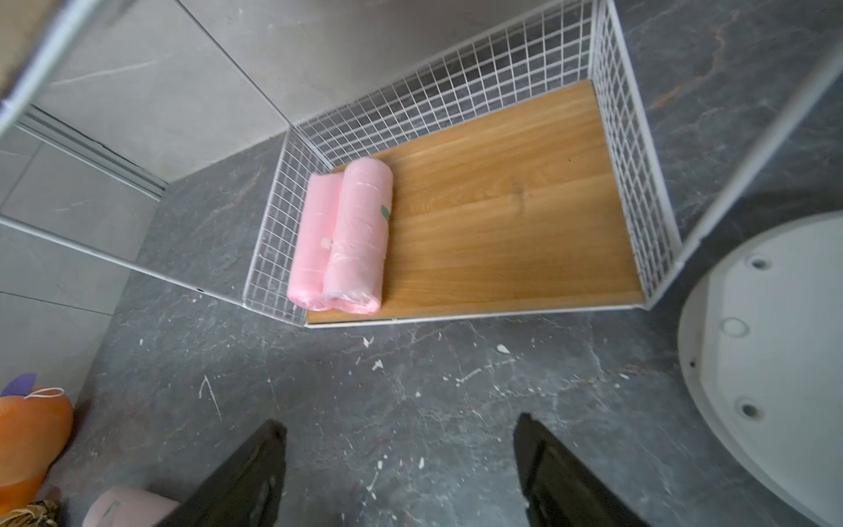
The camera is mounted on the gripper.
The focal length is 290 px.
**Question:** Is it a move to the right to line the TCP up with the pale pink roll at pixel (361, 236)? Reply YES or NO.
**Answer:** NO.

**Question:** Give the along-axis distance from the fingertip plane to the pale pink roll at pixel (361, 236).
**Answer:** Roughly 6.8 inches.

